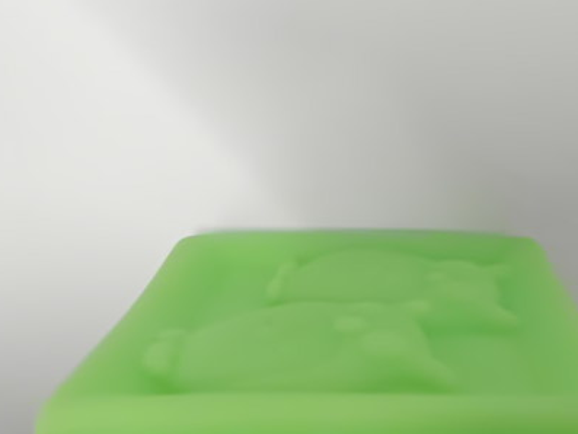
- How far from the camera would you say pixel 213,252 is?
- ~10.5 cm.
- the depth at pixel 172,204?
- ~11.5 cm.
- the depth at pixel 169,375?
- ~7.2 cm.
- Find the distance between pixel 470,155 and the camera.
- ~10.9 cm.
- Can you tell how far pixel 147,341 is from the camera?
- ~7.9 cm.
